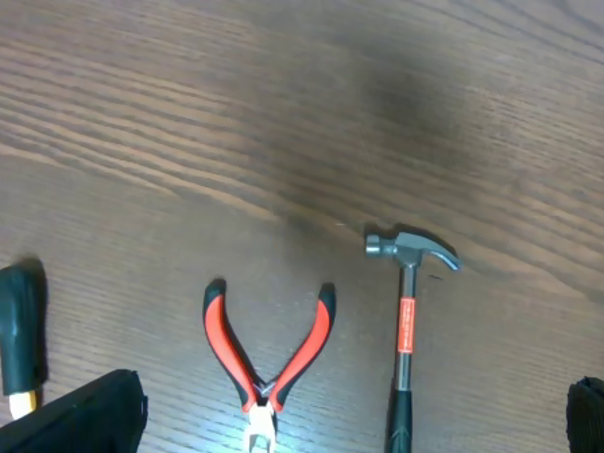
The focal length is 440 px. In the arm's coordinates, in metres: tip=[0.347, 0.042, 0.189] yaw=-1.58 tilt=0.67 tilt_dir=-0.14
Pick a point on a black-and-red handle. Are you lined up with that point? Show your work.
Black-and-red handle: at (309, 351)
Spot straight below the gripper: (325, 356)
Error right in the image ≈ -0.011 m
Error up in the image ≈ 0.004 m
Image right, in the arm's axes = (cos(yaw), sin(yaw)) = (cos(-1.58), sin(-1.58)) = (-0.009, -1.000)
Image up, in the arm's axes = (-sin(yaw), cos(yaw)) = (1.000, -0.009)
Move = error right × image right + error up × image up = -0.011 × (-0.009, -1.000) + 0.004 × (1.000, -0.009) = (0.004, 0.011) m
New position = tip + move = (0.347, 0.042) + (0.004, 0.011) = (0.351, 0.053) m
Length of the move = √(0.004² + 0.011²) = 0.012 m
Lined up (within 0.02 m)? 0.012 < 0.02, so yes
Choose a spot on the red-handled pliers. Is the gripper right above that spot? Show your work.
Red-handled pliers: at (262, 395)
Spot straight below the gripper: (325, 356)
Error right in the image ≈ -0.040 m
Error up in the image ≈ -0.024 m
Image right, in the arm's axes = (cos(yaw), sin(yaw)) = (cos(-1.58), sin(-1.58)) = (-0.009, -1.000)
Image up, in the arm's axes = (-sin(yaw), cos(yaw)) = (1.000, -0.009)
Move = error right × image right + error up × image up = -0.040 × (-0.009, -1.000) + (-0.024) × (1.000, -0.009) = (-0.024, 0.040) m
New position = tip + move = (0.347, 0.042) + (-0.024, 0.040) = (0.323, 0.082) m
Length of the move = √((-0.024)² + 0.040²) = 0.047 m
Lined up (within 0.02 m)? 0.047 ≥ 0.02, so no
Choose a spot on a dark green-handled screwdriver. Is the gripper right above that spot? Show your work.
Dark green-handled screwdriver: at (19, 294)
Spot straight below the gripper: (325, 356)
Error right in the image ≈ -0.187 m
Error up in the image ≈ 0.035 m
Image right, in the arm's axes = (cos(yaw), sin(yaw)) = (cos(-1.58), sin(-1.58)) = (-0.009, -1.000)
Image up, in the arm's axes = (-sin(yaw), cos(yaw)) = (1.000, -0.009)
Move = error right × image right + error up × image up = -0.187 × (-0.009, -1.000) + 0.035 × (1.000, -0.009) = (0.037, 0.187) m
New position = tip + move = (0.347, 0.042) + (0.037, 0.187) = (0.384, 0.229) m
Length of the move = √(0.037² + 0.187²) = 0.191 m
Lined up (within 0.02 m)? 0.191 ≥ 0.02, so no
